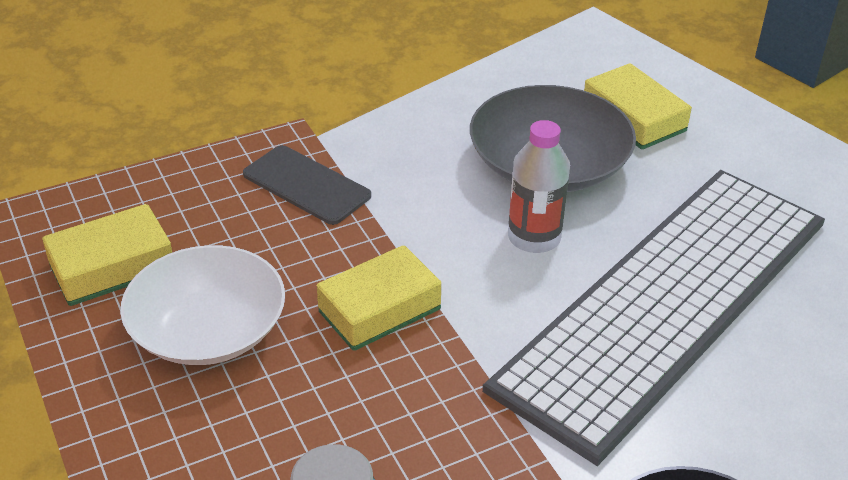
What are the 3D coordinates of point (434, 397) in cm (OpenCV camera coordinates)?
(1.0, 14.7, 106.6)

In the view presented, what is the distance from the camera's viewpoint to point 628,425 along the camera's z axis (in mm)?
1027

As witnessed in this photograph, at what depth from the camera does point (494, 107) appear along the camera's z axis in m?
1.35

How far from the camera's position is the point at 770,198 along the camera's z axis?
1.26m

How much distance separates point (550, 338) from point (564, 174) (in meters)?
0.17

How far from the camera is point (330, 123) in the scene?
2501mm

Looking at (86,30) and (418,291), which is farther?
(86,30)

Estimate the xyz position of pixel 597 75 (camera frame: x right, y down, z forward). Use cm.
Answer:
(21.4, -20.2, 140.8)

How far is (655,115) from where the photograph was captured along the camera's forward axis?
134.6cm

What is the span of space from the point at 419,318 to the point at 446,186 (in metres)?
0.21

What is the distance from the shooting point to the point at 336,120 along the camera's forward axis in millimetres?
2510

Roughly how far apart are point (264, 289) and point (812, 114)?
69.92 inches

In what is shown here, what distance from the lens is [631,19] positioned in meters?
2.85

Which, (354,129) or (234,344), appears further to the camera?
(354,129)

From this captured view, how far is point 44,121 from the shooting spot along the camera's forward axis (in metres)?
2.49

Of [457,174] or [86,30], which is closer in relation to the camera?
[457,174]

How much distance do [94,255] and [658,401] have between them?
57.1 centimetres
